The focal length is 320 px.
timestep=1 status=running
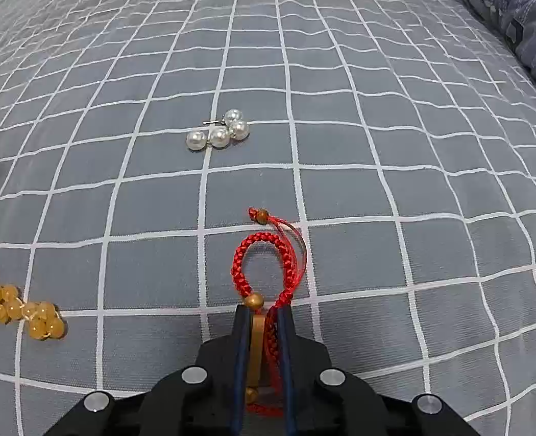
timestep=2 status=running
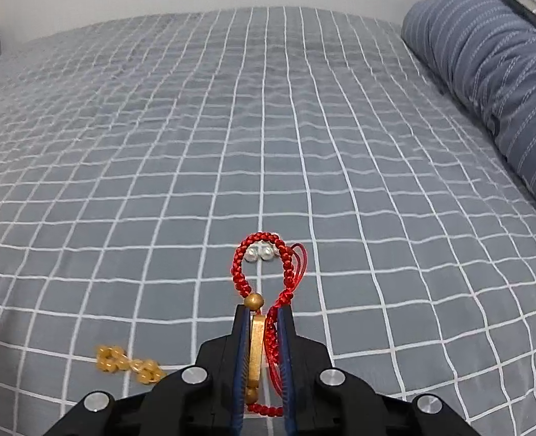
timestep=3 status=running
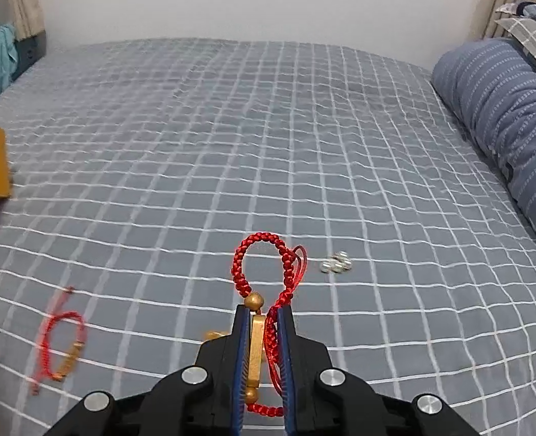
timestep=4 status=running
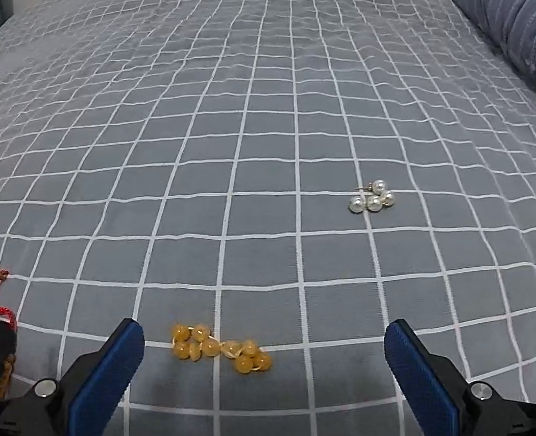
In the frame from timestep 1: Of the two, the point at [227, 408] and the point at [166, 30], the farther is the point at [166, 30].
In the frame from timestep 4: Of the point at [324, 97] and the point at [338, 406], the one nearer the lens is the point at [338, 406].
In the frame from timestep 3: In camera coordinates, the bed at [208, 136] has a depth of 22.3 inches.
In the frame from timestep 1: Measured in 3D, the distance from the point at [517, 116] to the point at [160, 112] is 13.0 inches.
